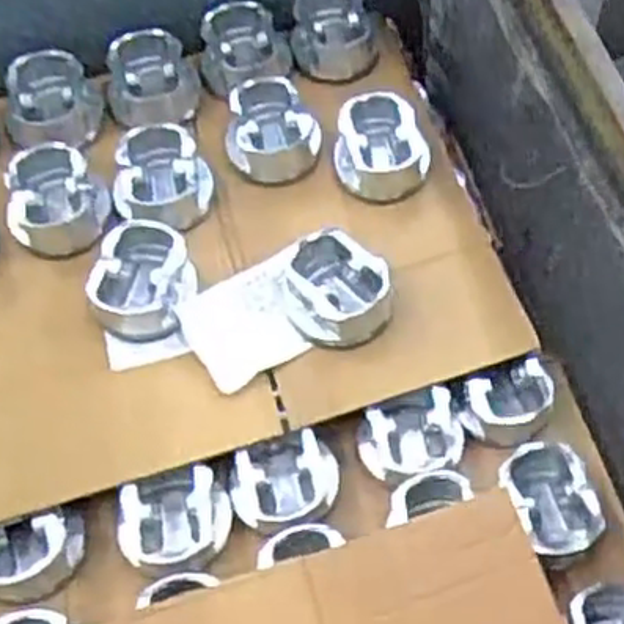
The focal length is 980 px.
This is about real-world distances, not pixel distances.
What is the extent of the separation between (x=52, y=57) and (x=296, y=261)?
0.34m

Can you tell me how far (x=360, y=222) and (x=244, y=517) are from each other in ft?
0.98

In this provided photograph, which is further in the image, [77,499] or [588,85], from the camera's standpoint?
[77,499]

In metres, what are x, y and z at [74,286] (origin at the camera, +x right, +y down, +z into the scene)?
(-0.220, -0.025, 0.954)

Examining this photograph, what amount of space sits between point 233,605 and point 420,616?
147 mm

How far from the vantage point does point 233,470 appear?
0.89 metres

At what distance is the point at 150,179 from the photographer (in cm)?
97.3

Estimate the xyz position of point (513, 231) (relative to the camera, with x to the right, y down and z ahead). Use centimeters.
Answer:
(21.6, -8.6, 103.1)

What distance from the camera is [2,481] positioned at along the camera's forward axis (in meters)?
0.86

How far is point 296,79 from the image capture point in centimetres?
107.2

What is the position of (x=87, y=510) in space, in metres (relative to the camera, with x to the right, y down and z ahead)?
(-0.192, 0.170, 0.889)

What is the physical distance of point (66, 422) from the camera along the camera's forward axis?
88.4cm

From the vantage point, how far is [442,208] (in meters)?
0.99

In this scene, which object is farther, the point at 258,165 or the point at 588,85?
the point at 258,165

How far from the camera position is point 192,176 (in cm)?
97.6

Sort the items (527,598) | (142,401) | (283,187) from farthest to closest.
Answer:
(283,187) → (142,401) → (527,598)

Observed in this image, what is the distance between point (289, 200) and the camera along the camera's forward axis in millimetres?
975

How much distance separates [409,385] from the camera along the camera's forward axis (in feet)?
2.90

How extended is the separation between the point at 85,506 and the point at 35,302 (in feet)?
0.65

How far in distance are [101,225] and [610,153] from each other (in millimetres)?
511

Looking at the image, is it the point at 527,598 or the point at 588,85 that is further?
the point at 527,598

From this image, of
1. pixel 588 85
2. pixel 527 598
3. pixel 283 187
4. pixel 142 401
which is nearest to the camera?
pixel 588 85

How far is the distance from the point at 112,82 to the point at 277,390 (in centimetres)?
38.7
